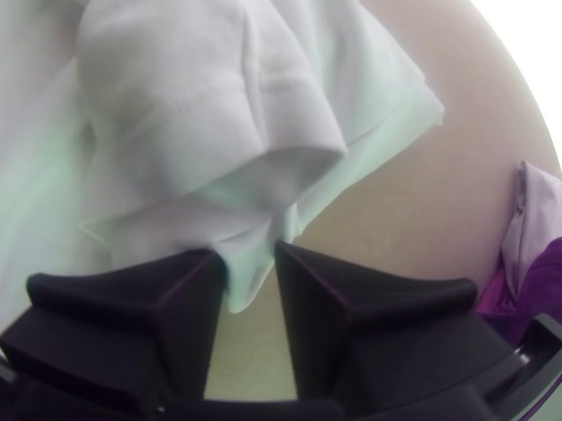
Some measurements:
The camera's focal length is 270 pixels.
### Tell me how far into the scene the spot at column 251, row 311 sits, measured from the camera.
13.3 cm.

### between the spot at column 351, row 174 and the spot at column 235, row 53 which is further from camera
The spot at column 351, row 174.

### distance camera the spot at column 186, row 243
10.0 cm.

